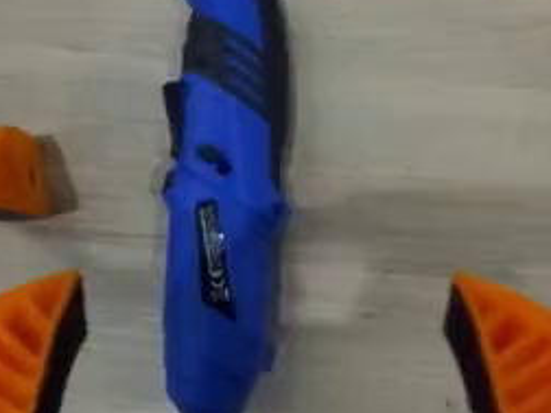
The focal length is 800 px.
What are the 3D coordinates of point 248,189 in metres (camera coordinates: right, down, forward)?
(-0.012, -0.007, 0.343)

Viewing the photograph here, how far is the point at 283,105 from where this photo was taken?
35.8cm

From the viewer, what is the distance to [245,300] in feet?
1.11

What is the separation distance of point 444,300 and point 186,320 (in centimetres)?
12.3

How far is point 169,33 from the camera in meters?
0.39

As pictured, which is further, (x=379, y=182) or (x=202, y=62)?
(x=379, y=182)

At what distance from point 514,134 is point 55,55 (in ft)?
0.73

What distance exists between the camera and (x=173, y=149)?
35.4 cm

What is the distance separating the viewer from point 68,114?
0.38 meters

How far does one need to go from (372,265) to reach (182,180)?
101 mm

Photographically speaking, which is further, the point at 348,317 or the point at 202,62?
the point at 348,317

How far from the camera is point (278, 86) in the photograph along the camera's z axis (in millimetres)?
355

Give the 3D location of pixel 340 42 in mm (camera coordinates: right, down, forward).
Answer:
(30, -78, 386)

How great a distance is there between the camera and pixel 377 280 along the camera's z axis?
37.9cm

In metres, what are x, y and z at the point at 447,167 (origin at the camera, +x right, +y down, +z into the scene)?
(0.081, -0.018, 0.382)

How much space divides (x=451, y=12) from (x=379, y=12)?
0.111ft

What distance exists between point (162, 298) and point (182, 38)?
0.13m

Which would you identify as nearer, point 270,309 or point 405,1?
point 270,309

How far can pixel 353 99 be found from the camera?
0.38 meters

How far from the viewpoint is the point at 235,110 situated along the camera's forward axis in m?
0.35

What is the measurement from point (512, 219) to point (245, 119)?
0.14m
